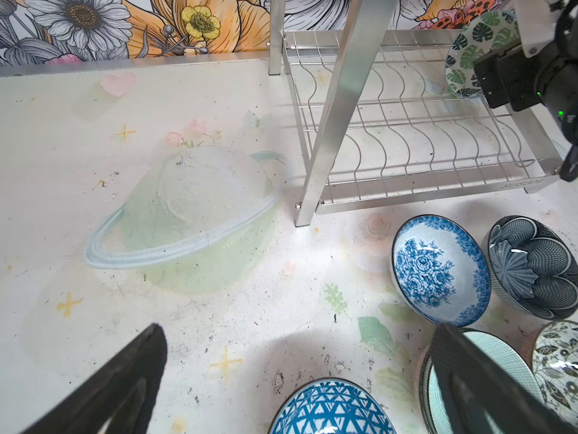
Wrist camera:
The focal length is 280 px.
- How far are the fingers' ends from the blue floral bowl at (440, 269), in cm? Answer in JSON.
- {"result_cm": 33.1}
